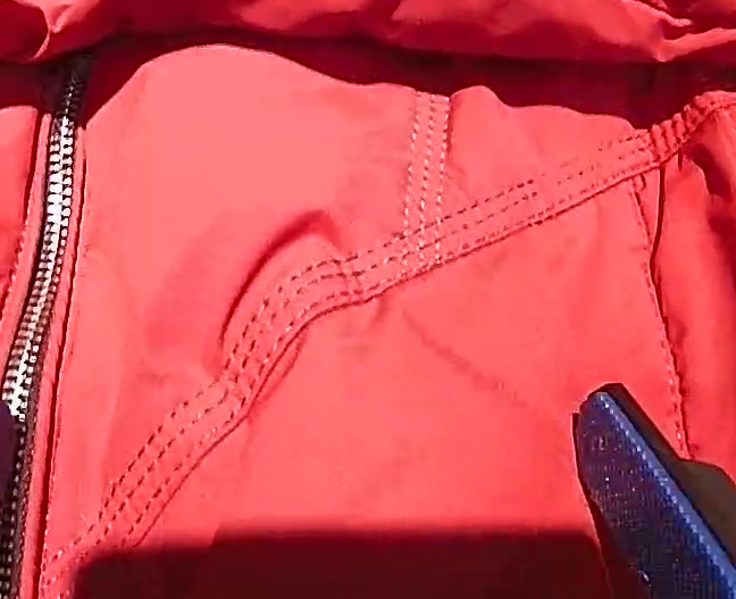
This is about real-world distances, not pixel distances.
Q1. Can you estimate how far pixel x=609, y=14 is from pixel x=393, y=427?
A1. approx. 9.2 centimetres

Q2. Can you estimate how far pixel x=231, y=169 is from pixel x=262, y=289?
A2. approx. 2.6 centimetres

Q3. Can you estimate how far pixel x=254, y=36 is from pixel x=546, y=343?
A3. approx. 9.1 centimetres

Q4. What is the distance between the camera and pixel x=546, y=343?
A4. approx. 12.6 centimetres

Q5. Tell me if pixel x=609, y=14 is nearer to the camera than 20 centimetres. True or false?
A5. true

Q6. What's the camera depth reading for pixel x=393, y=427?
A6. approx. 11.7 centimetres

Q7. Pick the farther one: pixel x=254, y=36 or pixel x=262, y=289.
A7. pixel x=254, y=36

